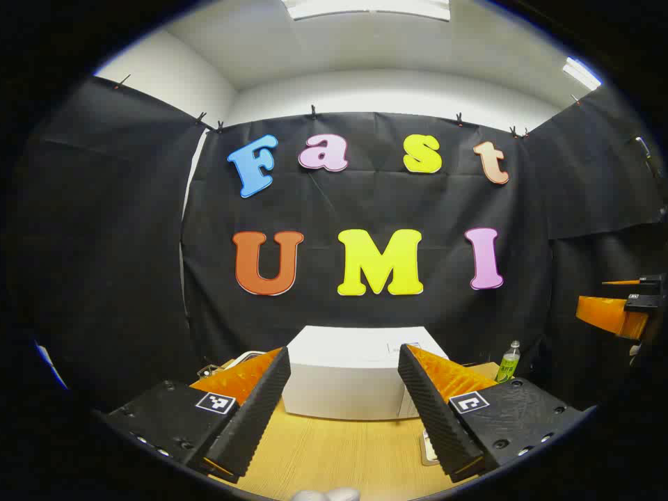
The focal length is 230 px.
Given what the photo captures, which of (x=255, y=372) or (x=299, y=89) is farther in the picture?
(x=299, y=89)

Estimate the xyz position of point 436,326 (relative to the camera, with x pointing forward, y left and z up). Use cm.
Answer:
(77.4, -40.7, -34.8)

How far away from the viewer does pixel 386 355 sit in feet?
1.420

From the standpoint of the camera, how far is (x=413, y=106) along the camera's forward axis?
0.895m

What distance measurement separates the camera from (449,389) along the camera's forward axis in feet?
0.249

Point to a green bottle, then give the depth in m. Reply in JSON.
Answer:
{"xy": [508, 361], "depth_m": 0.422}

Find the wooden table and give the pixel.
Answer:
[337, 453]

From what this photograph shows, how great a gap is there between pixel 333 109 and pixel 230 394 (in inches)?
48.20

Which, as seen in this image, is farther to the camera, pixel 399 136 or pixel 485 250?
pixel 399 136

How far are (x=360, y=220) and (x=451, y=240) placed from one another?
387 mm

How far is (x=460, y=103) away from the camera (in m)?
0.871

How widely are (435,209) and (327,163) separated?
509 mm

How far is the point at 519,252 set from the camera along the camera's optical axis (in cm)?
72.8

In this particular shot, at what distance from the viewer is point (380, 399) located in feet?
1.261

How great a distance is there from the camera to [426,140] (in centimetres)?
85.8

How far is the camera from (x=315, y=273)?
0.844m

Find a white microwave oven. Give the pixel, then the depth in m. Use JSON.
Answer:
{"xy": [351, 376], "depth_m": 0.388}

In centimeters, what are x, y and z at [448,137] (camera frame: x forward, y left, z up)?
(86.0, -55.2, 64.2)

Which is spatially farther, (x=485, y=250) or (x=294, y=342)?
(x=485, y=250)

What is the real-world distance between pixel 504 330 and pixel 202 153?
1.740 meters
